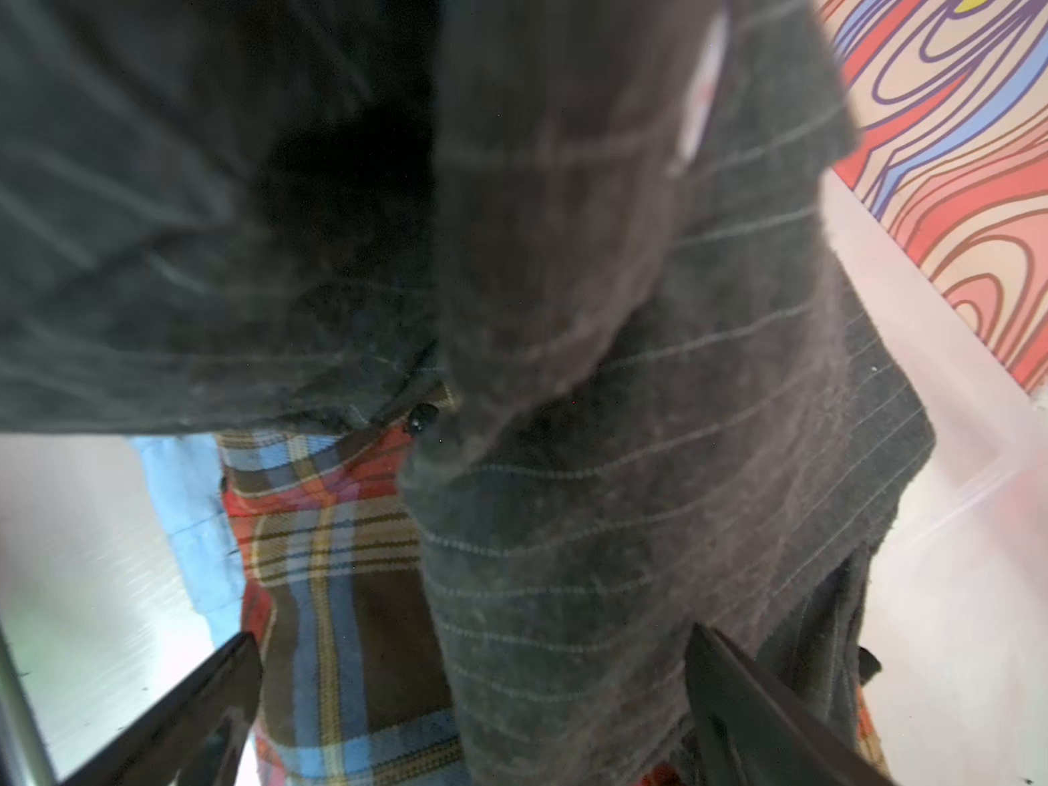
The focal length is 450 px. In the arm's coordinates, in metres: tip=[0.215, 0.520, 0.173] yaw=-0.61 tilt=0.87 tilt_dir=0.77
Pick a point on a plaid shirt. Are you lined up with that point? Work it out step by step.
Plaid shirt: at (333, 589)
Where the gripper would land, going straight down: (418, 619)
Error right in the image ≈ -0.037 m
Error up in the image ≈ 0.013 m
Image right, in the arm's axes = (cos(yaw), sin(yaw)) = (cos(-0.61), sin(-0.61)) = (0.820, -0.573)
Image up, in the arm's axes = (-sin(yaw), cos(yaw)) = (0.573, 0.820)
Move = error right × image right + error up × image up = -0.037 × (0.820, -0.573) + 0.013 × (0.573, 0.820) = (-0.023, 0.032) m
Goal = tip + move = (0.215, 0.520) + (-0.023, 0.032) = (0.192, 0.552) m
Distance to move = √((-0.023)² + 0.032²) = 0.039 m
Lined up (within 0.02 m)? 0.039 ≥ 0.02, so no
